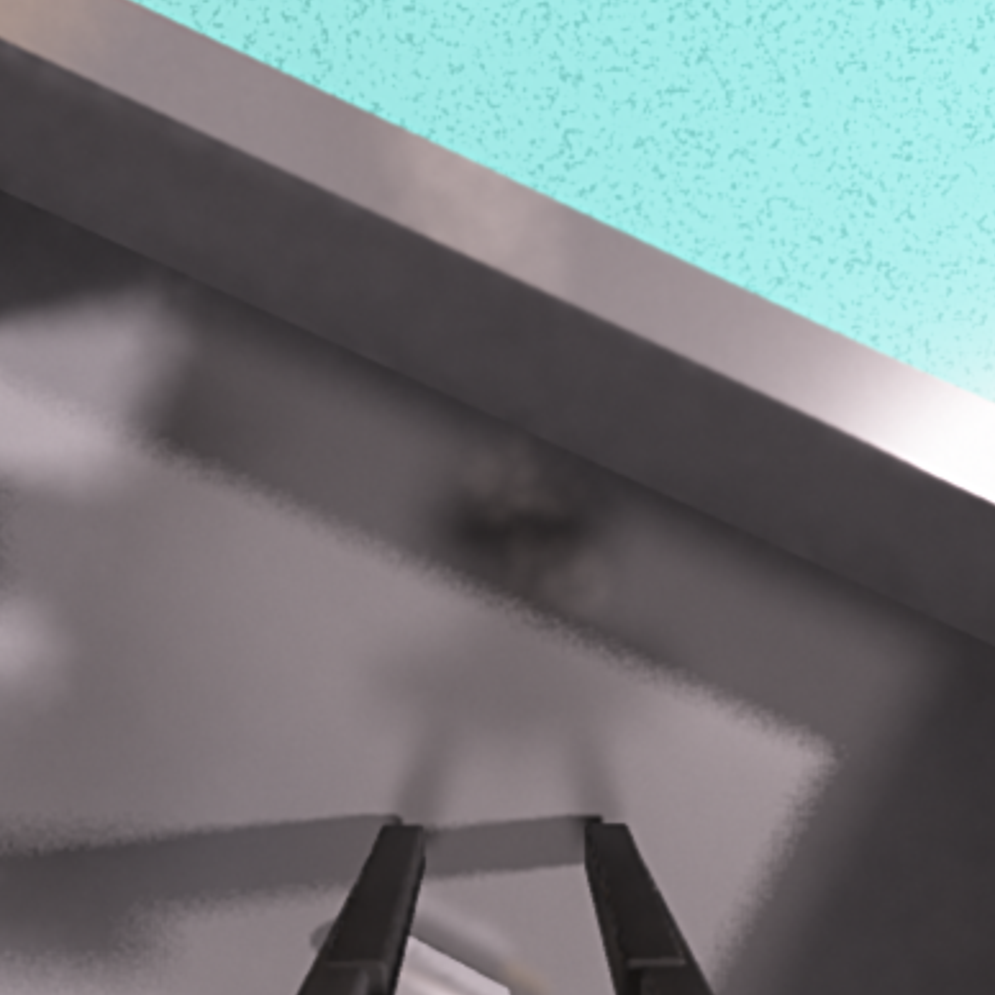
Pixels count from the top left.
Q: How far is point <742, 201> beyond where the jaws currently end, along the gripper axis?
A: 0.2 inches
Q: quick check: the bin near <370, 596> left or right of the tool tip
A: left
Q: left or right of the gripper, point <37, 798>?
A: left
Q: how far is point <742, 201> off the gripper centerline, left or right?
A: 1.7 inches to the right
